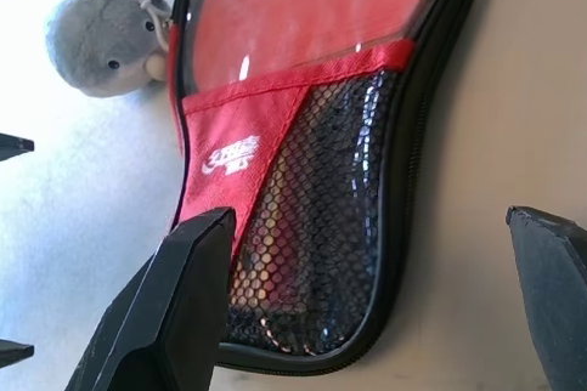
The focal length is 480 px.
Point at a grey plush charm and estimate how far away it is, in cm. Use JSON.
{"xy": [106, 33], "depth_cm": 28.1}
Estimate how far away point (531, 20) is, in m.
0.176
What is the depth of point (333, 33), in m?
0.207
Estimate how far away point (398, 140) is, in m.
0.172
